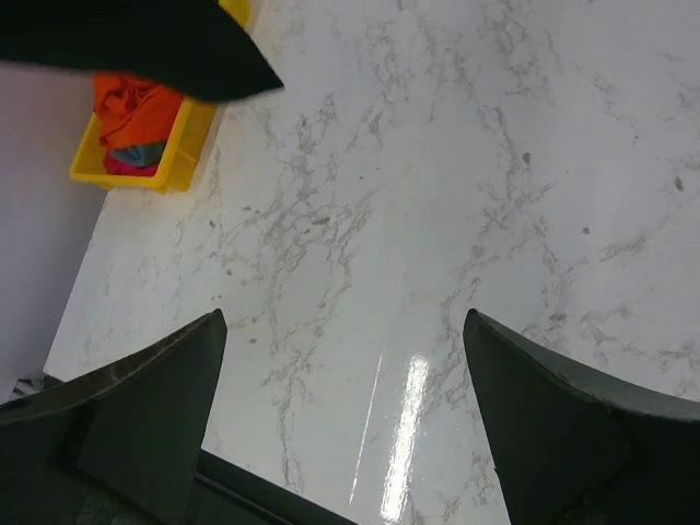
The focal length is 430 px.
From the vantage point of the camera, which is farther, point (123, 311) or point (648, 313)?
point (123, 311)

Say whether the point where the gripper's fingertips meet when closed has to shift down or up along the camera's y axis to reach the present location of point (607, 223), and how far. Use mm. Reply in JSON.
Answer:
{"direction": "up", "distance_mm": 56}

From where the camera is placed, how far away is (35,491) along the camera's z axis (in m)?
0.06

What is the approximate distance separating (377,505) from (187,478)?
0.34 meters

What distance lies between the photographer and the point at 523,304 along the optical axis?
0.39 metres

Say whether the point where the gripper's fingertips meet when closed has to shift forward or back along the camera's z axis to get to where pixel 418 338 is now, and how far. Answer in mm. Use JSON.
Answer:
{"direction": "forward", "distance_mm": 279}

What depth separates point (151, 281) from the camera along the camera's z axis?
25.20 inches

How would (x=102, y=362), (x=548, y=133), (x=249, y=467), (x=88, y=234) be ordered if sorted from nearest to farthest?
(x=548, y=133) → (x=249, y=467) → (x=102, y=362) → (x=88, y=234)

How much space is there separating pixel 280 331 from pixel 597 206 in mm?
356

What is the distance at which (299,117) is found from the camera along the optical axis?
594 mm

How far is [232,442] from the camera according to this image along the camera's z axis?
1.624 feet

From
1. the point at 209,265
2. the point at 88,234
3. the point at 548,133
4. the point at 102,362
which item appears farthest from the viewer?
the point at 88,234

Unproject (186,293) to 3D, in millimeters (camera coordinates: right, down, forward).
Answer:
(-226, 42, 598)

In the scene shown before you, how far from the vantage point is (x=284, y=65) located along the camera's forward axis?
63.9cm

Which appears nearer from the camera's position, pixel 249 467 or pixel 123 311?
pixel 249 467

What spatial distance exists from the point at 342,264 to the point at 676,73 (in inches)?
14.46

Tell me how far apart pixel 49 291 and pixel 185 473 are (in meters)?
0.80

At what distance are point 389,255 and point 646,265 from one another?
23.4 cm

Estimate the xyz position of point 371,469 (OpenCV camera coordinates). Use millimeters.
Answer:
(23, 200, 413)

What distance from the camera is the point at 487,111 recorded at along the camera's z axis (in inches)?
18.24

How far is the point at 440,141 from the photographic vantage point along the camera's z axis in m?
0.48

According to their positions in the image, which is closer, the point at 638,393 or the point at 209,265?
the point at 638,393

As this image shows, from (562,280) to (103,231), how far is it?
2.351 ft

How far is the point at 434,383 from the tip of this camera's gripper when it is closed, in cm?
28.9

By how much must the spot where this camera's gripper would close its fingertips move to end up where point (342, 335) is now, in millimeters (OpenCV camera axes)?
(-4, 57, 318)

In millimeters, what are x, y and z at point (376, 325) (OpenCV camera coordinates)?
(31, 65, 453)

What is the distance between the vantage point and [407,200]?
1.568ft
